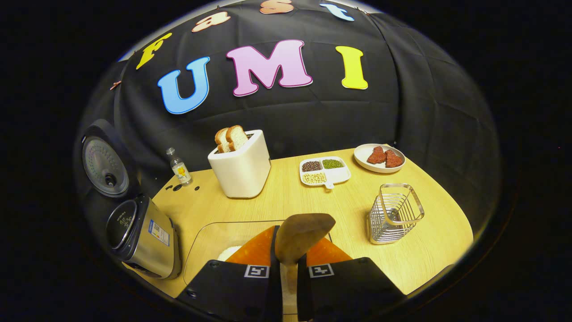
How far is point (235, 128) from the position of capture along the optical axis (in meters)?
0.37

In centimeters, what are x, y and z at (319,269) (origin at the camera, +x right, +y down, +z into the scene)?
(1.9, 6.9, 6.0)

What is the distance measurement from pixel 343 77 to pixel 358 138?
39.4 centimetres

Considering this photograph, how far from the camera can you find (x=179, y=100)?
0.48 meters

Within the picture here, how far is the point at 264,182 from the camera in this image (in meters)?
0.45

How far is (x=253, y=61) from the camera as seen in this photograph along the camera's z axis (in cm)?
45.8

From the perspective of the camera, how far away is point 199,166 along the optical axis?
68.2cm

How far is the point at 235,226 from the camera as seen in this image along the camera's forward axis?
1.012ft

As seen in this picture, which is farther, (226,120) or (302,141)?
(302,141)

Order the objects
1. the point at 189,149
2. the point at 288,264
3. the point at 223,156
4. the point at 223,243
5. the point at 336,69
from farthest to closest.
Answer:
the point at 189,149 → the point at 336,69 → the point at 223,156 → the point at 223,243 → the point at 288,264

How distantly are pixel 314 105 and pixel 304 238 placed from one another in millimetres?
657

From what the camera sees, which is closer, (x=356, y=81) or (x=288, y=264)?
(x=288, y=264)

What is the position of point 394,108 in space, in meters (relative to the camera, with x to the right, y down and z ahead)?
(0.702, -0.411, 0.663)

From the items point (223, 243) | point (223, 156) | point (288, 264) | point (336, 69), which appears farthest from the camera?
point (336, 69)

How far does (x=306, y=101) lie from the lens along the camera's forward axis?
0.59 metres

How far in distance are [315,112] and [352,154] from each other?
10.88 inches

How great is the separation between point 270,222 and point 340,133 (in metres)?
0.61

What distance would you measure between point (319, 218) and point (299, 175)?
391mm

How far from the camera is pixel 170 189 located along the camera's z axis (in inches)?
20.73

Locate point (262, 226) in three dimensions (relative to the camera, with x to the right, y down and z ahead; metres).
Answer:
(-0.058, 0.164, 0.307)

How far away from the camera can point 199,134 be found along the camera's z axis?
1.955 ft

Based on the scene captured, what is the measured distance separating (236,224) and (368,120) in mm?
835

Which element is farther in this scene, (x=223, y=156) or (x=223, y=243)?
(x=223, y=156)
